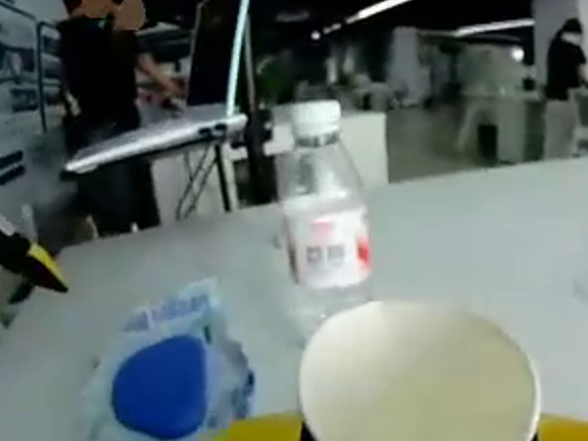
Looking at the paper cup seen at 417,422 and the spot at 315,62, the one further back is the spot at 315,62.
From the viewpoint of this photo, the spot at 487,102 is 4.22 m away.
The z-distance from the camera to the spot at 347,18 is 4.70 m.
